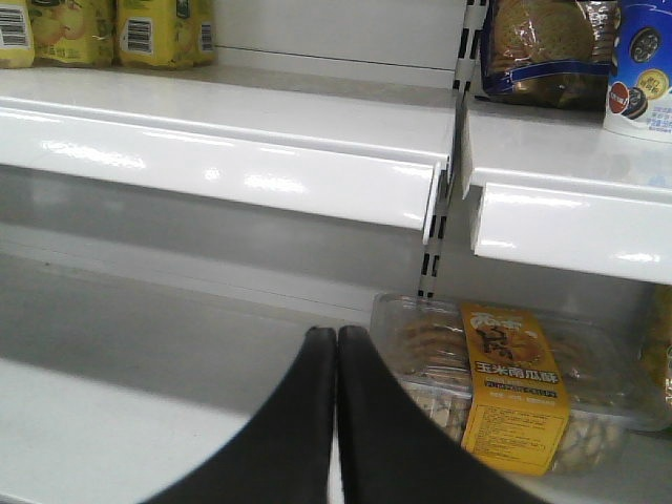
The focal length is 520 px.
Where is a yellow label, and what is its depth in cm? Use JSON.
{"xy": [519, 415], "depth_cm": 40.7}
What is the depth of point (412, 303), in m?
0.54
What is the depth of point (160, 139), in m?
0.25
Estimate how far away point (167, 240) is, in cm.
70.0
